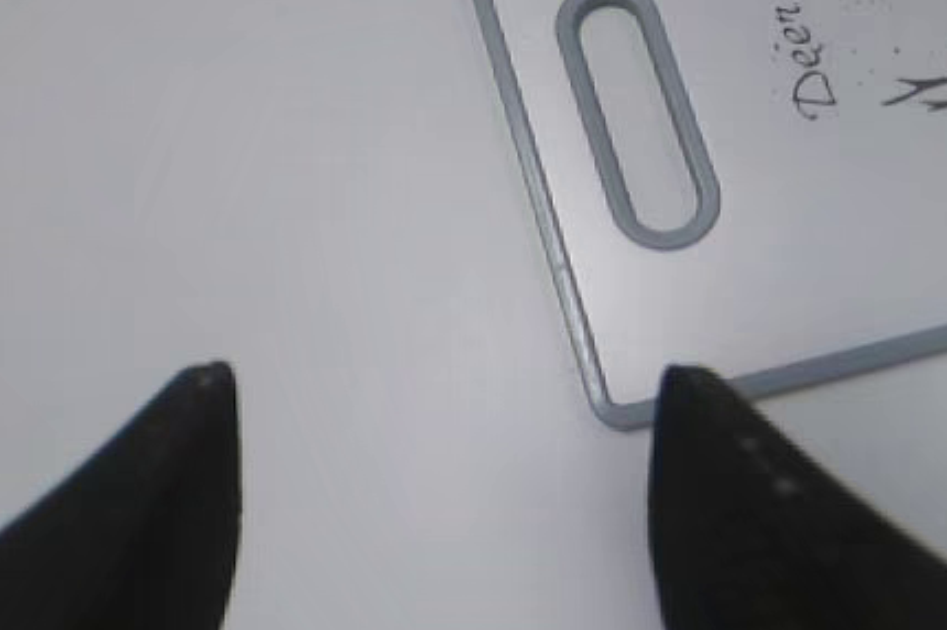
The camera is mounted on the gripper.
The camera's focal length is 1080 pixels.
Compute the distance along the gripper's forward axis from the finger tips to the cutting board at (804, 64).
Roughly 0.289 m ahead of the tips.
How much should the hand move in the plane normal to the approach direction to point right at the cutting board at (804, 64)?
You'd move 0.138 m to the right and 0.036 m down.
